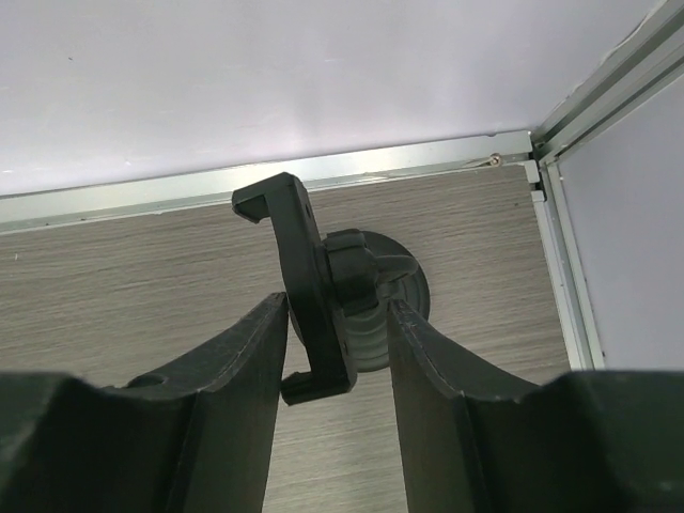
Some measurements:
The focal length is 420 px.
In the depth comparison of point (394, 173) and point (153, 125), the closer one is point (153, 125).
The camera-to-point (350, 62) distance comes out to 253 mm.
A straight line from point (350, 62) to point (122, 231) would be 229 mm long.
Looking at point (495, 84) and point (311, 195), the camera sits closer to point (495, 84).
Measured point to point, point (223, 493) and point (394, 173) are 322 mm apart.
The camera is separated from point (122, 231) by 343 mm.
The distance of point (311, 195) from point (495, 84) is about 164 mm.
